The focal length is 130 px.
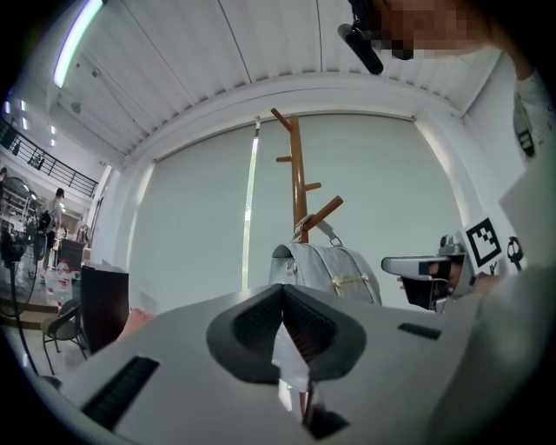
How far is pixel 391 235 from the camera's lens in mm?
647

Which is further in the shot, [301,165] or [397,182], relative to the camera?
[397,182]

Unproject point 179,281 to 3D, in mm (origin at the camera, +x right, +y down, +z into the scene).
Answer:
(-784, 467, 831)

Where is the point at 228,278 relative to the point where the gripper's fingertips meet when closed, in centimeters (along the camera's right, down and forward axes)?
(-33.3, 30.7, 65.2)

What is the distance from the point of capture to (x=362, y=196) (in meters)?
0.744

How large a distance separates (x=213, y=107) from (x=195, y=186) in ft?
2.952

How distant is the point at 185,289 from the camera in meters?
0.801

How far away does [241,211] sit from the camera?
871mm

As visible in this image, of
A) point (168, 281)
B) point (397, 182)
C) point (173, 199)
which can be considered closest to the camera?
point (397, 182)

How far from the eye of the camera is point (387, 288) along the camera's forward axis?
576 mm

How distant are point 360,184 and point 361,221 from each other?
0.251m

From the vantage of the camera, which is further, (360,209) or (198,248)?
(198,248)

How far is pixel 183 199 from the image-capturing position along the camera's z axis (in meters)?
1.043

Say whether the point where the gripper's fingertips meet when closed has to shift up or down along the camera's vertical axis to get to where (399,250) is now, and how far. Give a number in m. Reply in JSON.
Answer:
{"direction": "down", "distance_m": 0.120}

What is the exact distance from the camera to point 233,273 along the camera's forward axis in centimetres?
76.5

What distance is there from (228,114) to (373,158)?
1.424 meters

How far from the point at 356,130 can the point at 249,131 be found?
975mm

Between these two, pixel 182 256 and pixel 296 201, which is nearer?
pixel 296 201

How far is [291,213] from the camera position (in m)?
0.804

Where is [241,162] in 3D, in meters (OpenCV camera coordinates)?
(-0.310, -0.493, 1.006)

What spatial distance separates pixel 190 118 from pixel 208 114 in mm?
261

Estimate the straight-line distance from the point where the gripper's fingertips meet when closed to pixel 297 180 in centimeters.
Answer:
26.1

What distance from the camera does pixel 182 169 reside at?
118.8cm

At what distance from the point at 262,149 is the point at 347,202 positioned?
77.4cm

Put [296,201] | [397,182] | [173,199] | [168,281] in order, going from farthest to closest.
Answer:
1. [173,199]
2. [168,281]
3. [397,182]
4. [296,201]

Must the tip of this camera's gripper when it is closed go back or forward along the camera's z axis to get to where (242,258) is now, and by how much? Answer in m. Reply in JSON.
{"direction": "forward", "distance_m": 0.670}

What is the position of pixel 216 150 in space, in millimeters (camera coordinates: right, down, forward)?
(-616, -699, 1128)
